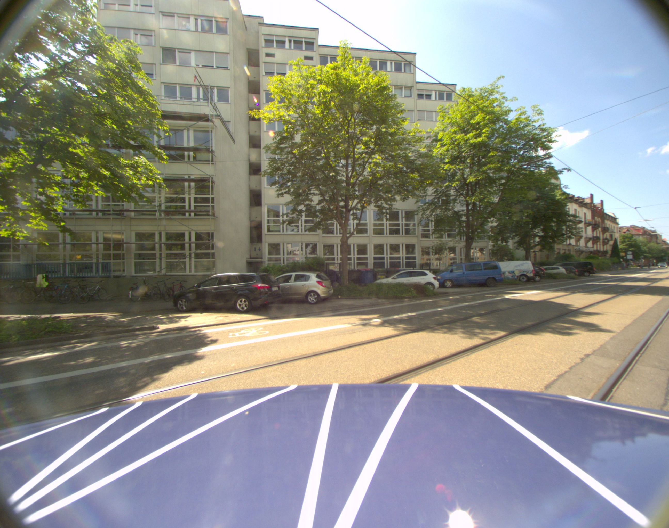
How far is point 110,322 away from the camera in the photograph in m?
8.15

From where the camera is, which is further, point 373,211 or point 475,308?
point 373,211

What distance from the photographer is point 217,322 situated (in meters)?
7.70

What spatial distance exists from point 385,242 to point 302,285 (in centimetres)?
1712

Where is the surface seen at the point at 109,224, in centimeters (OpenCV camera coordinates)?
(-1434, -268, 1486)

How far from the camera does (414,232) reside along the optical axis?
26448mm

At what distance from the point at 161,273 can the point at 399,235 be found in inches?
853

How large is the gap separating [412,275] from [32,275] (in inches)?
912

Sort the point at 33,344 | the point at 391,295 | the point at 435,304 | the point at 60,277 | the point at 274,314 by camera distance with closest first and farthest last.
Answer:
the point at 33,344, the point at 274,314, the point at 435,304, the point at 391,295, the point at 60,277

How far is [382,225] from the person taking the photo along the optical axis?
3034 centimetres

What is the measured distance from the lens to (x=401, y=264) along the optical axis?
26.0 meters

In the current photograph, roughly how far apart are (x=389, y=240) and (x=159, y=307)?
21.0 m

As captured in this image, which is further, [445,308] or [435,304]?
[435,304]

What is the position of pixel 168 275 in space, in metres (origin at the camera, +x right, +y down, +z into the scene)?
(-10.87, 0.58, 15.29)

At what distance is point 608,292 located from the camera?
44.7ft

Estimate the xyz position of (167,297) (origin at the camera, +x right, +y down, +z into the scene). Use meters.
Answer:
(-8.77, 1.61, 12.28)

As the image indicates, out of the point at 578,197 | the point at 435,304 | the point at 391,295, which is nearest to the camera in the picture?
the point at 435,304

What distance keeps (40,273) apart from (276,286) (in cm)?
1424

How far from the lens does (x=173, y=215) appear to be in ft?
51.4

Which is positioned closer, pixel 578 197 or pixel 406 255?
pixel 406 255

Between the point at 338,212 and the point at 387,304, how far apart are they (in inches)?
220

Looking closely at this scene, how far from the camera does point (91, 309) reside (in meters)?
10.8

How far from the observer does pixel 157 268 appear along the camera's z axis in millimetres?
15227
